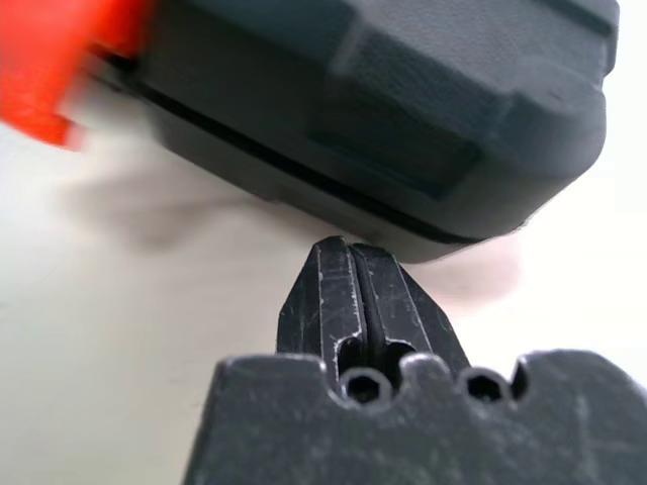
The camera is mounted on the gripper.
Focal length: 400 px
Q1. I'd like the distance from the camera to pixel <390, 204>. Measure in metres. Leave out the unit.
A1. 0.085

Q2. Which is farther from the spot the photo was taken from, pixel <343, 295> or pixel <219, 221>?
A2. pixel <219, 221>

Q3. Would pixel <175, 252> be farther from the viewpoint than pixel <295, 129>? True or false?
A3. True

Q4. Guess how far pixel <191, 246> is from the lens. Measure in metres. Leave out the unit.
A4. 0.108

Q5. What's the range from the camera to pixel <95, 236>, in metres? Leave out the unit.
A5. 0.105

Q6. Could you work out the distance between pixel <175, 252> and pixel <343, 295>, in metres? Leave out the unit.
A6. 0.058

